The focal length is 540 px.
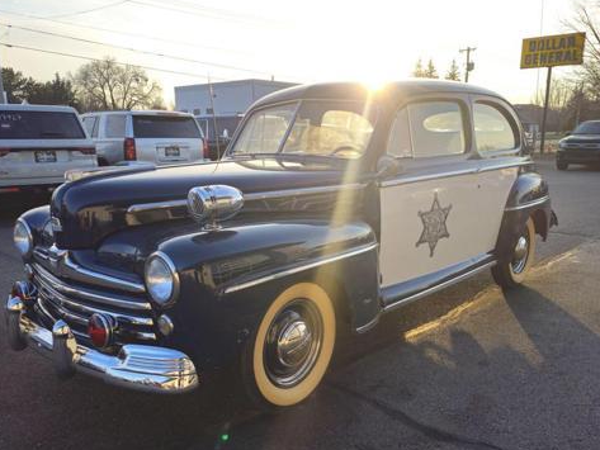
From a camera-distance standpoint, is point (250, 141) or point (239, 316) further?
point (250, 141)

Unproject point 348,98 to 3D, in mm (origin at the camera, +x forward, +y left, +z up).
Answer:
(3816, -335, 880)

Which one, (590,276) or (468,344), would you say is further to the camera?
(590,276)

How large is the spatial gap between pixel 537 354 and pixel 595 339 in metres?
0.62

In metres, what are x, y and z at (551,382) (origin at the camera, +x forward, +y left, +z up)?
(3.35, -1.57, -0.98)

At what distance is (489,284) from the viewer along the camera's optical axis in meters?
5.51

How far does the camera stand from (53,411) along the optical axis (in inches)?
119

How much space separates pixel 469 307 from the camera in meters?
4.76

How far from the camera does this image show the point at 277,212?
10.2ft

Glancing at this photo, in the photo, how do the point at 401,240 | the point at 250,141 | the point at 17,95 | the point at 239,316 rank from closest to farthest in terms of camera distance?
the point at 239,316 < the point at 401,240 < the point at 250,141 < the point at 17,95

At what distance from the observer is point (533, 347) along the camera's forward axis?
12.7 ft

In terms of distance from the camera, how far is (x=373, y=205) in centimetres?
350

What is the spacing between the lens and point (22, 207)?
10448 mm

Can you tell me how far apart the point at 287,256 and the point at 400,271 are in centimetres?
131

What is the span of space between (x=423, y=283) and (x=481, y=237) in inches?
40.0

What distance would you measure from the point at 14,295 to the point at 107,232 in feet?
2.80

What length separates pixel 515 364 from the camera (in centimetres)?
360

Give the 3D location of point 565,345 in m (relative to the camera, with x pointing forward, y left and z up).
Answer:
(3.92, -1.94, -0.88)

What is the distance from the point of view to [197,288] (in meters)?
2.39

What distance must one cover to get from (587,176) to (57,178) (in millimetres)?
15316

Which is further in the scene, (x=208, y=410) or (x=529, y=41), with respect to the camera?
(x=529, y=41)

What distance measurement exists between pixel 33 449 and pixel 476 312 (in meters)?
3.50

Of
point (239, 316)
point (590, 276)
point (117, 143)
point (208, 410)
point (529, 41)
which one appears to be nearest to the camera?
point (239, 316)
